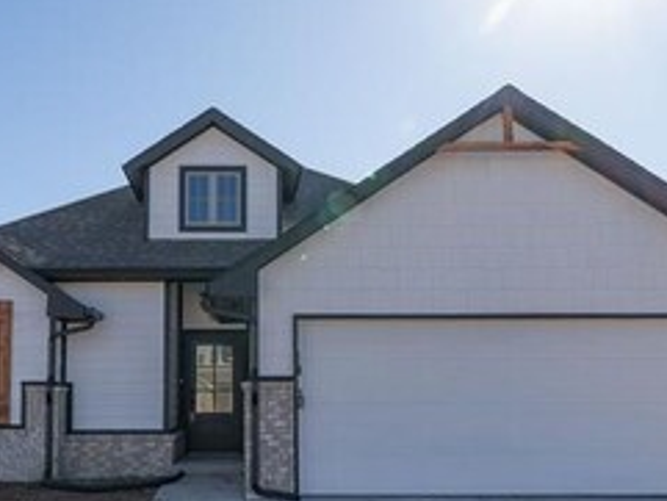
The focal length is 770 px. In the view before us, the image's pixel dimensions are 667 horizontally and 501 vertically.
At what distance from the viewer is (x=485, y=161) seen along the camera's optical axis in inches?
424

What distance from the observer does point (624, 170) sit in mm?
10746

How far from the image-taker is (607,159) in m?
10.8

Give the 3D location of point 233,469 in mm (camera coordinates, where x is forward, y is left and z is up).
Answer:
(12263, 1689, -3649)

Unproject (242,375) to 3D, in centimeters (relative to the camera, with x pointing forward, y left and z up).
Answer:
(1387, 174, -234)

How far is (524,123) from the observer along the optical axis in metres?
11.1

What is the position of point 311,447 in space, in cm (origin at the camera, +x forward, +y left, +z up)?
(986, 33, -260)

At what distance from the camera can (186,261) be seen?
13028mm

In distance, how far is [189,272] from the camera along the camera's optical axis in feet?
41.5

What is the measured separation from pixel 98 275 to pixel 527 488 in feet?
24.2

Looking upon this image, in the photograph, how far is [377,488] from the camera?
387 inches

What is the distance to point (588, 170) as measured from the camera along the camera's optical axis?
1090 centimetres

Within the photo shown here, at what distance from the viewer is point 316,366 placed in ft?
33.1
